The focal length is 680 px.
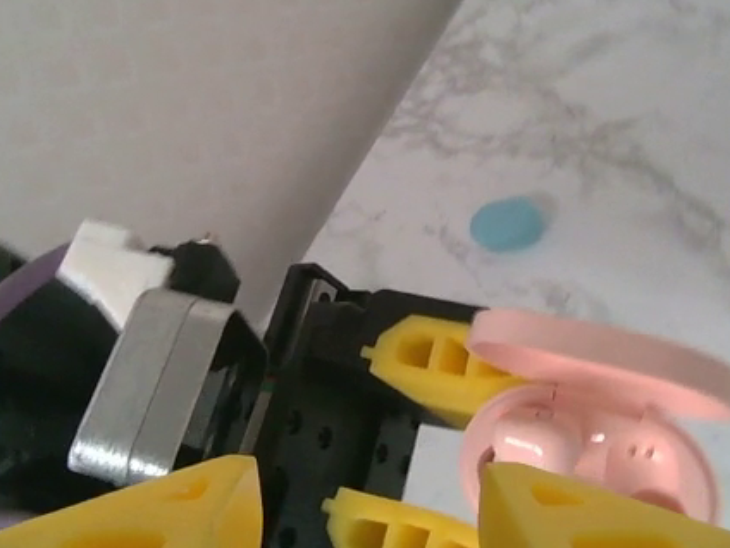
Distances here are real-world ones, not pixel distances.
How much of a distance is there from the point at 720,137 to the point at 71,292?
47.7 centimetres

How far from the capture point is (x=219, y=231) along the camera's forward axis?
76.2 centimetres

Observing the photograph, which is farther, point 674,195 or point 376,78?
point 376,78

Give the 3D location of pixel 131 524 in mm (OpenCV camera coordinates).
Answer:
(-24, 26, 72)

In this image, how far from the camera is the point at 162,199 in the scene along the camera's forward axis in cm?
70.6

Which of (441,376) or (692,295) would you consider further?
(692,295)

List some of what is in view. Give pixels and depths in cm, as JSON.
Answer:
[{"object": "wall", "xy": [124, 18], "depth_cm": 61.8}, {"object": "open case", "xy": [591, 442], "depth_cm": 16.2}]

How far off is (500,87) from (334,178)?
9.74 inches

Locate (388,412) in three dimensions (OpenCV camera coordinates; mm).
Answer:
(8, 48, 237)

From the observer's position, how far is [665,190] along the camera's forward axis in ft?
1.674

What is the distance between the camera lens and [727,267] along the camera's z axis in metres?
0.459

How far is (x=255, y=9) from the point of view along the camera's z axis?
27.25 inches

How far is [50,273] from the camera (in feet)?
0.593

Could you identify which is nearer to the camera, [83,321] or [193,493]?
[193,493]

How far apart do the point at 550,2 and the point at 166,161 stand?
430mm

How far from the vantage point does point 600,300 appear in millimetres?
510

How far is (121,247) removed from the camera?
172mm

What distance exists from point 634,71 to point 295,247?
436 mm
